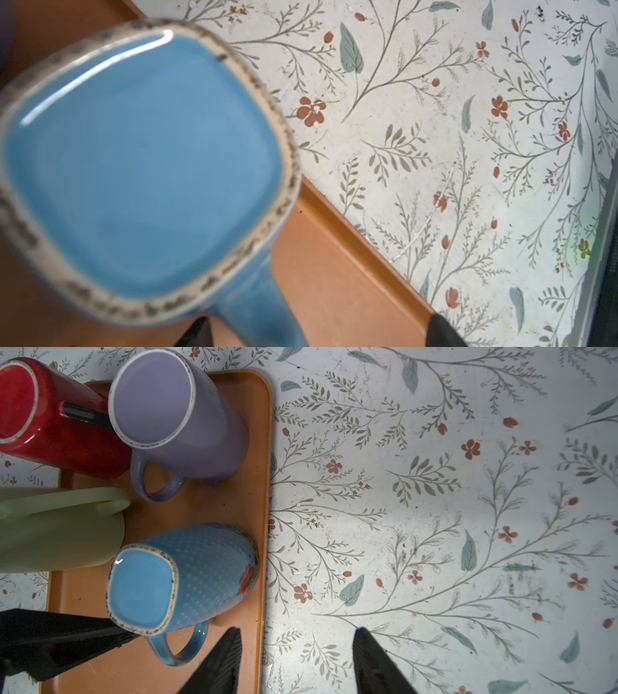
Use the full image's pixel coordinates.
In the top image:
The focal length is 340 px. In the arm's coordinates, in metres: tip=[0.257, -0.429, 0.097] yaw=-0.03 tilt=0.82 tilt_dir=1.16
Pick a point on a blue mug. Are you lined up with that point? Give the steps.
Blue mug: pixel (140, 164)
Where the gripper would land if lowered straight down: (255, 299)
Error right in the image: about -0.047 m
Error up in the image: about 0.037 m
Image right, in the arm's axes = (cos(yaw), sin(yaw)) = (cos(-0.03), sin(-0.03)) = (1.000, -0.030)
Image up, in the arm's axes = (-sin(yaw), cos(yaw)) = (0.030, 1.000)
Move = error right * image right + error up * image up = -0.047 * (1.000, -0.030) + 0.037 * (0.030, 1.000) = (-0.046, 0.038) m
Goal = tip + move = (0.257, -0.429) + (-0.046, 0.038) = (0.211, -0.391) m
Length of the move = sqrt((-0.046)^2 + 0.038^2) = 0.060 m
Lined up (within 0.02 m)? 0.060 >= 0.02, so no
